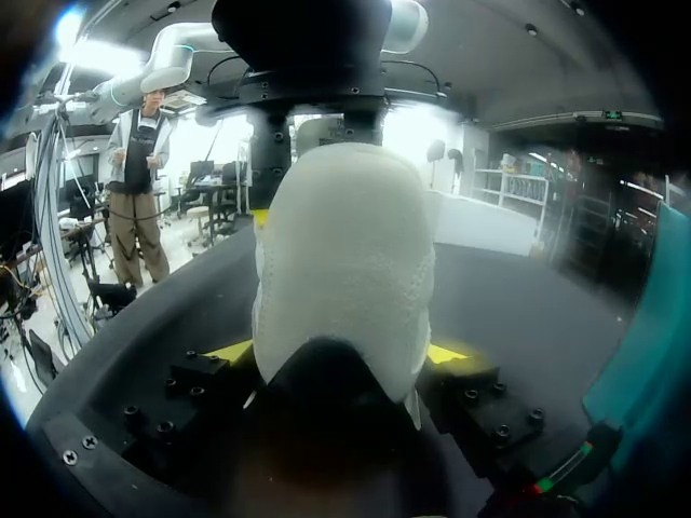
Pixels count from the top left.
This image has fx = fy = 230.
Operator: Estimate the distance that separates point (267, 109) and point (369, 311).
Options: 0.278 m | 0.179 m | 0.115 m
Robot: 0.115 m
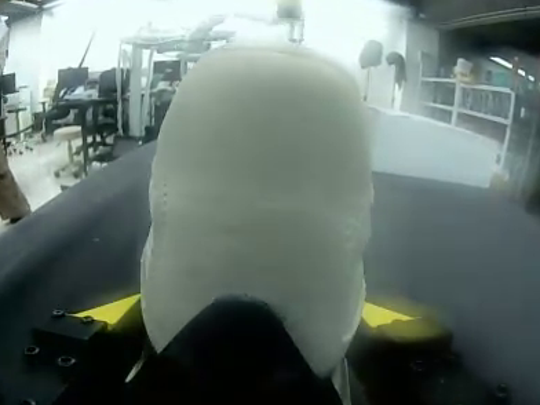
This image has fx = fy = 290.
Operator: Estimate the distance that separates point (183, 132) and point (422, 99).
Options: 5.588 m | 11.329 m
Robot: 5.588 m
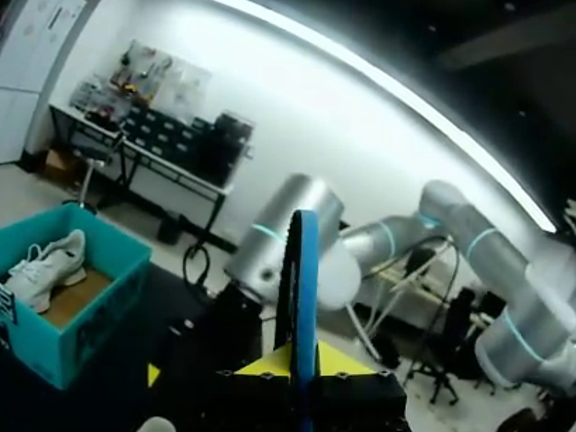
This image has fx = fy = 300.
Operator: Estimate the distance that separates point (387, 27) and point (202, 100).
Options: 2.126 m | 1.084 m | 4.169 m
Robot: 2.126 m
